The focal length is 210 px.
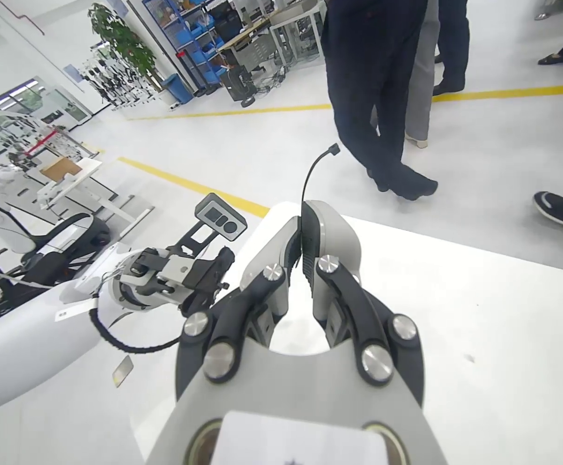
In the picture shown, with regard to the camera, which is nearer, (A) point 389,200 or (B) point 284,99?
(A) point 389,200

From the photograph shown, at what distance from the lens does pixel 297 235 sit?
112 millimetres

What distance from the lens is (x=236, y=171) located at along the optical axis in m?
2.20

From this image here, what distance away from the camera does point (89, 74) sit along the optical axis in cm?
490.8

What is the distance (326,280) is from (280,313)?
25mm

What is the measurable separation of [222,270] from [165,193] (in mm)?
2740

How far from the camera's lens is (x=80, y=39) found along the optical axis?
448.5 cm

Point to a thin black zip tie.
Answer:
(334, 149)

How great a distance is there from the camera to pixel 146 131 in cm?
456.7

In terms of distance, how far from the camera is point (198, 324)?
0.239 ft

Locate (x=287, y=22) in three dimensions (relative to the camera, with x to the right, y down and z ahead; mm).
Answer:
(97, -3050, 2741)

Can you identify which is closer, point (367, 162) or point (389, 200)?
point (367, 162)

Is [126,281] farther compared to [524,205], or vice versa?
[524,205]

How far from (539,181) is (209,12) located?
16.952ft

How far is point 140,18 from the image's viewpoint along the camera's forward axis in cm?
367.2

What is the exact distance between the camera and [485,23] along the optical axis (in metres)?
1.77

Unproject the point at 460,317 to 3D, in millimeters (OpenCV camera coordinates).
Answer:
(287, 134, 319)

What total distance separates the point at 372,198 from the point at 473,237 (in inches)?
22.18
